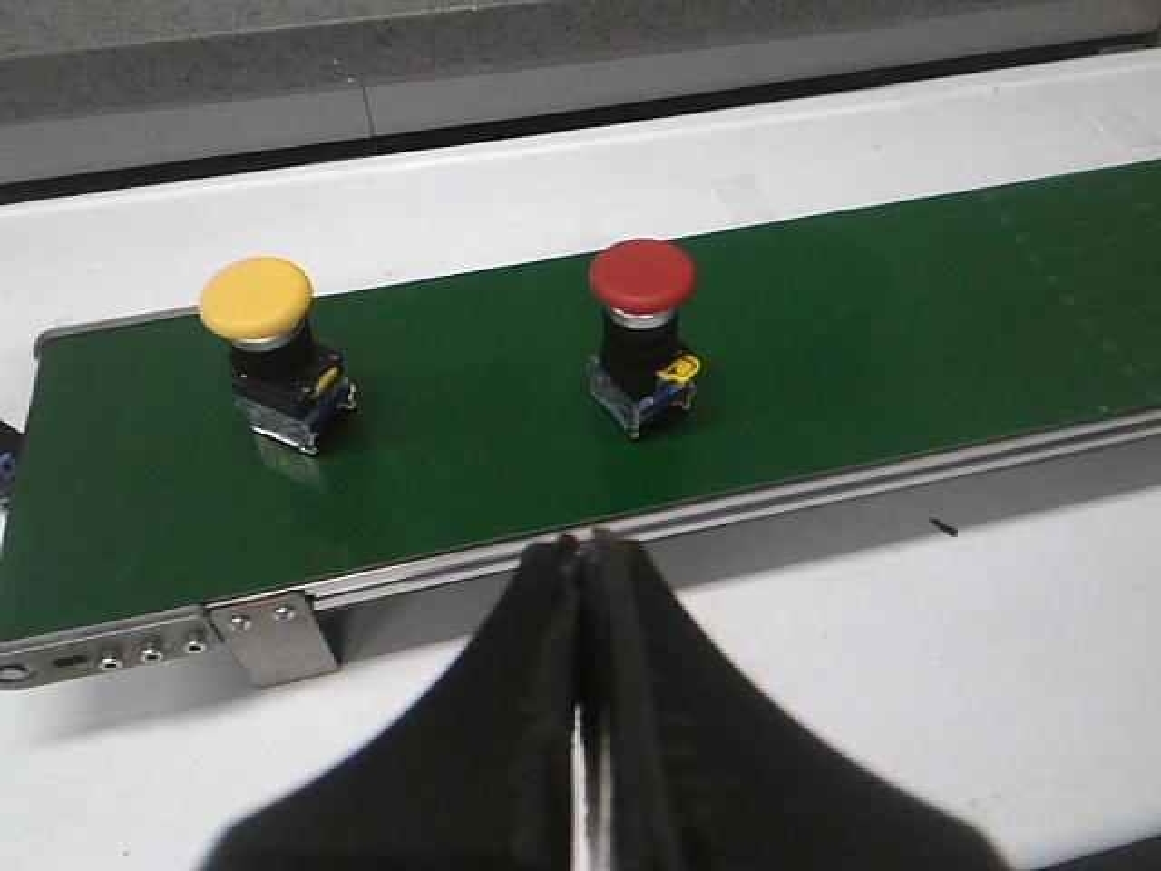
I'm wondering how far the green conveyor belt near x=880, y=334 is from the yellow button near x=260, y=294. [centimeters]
26.2 centimeters.
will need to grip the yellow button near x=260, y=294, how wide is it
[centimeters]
3.7 centimeters.
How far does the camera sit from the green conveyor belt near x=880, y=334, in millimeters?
400 millimeters.
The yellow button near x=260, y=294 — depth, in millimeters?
316 millimeters.
